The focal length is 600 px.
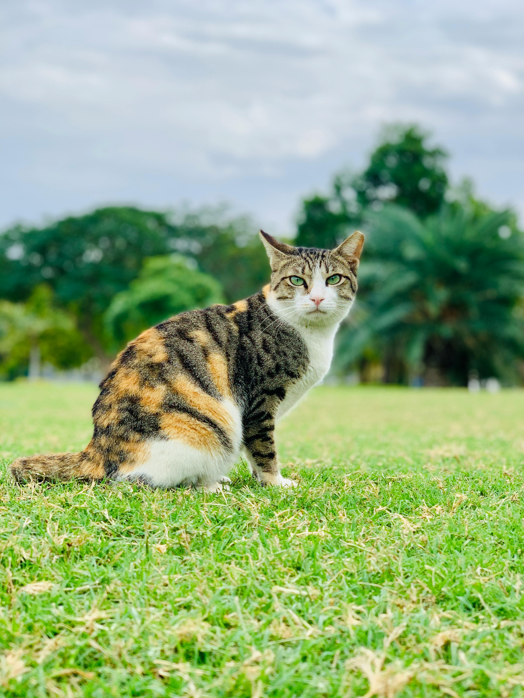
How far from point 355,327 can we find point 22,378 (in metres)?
29.7

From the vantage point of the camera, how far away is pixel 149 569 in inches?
84.4

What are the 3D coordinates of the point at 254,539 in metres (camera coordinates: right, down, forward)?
(-0.03, 0.74, 2.35)

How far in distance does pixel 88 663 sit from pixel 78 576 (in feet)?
1.38

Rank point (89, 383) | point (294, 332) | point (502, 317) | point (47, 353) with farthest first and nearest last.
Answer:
point (47, 353)
point (89, 383)
point (502, 317)
point (294, 332)

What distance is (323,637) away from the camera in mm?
1815

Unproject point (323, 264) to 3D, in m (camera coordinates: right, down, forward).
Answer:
(0.37, -0.50, 3.56)

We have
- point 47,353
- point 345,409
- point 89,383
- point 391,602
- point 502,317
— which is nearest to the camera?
point 391,602

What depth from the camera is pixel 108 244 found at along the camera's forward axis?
3459cm

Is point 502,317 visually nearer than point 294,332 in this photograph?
No

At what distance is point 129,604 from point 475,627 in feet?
3.59

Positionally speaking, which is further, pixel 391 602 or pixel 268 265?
pixel 268 265

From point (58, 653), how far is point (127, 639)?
20 centimetres

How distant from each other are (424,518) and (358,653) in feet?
3.19

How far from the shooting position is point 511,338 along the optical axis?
1962 centimetres

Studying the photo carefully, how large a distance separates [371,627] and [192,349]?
1750 millimetres

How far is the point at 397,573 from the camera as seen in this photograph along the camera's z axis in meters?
2.13

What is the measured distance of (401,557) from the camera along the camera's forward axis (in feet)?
7.22

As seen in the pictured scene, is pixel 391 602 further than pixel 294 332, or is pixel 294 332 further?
pixel 294 332

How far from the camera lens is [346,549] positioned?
2.29 meters

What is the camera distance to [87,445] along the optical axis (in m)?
3.25

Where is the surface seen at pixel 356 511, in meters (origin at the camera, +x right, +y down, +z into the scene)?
(0.42, 0.73, 2.69)

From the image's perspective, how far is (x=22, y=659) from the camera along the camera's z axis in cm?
174
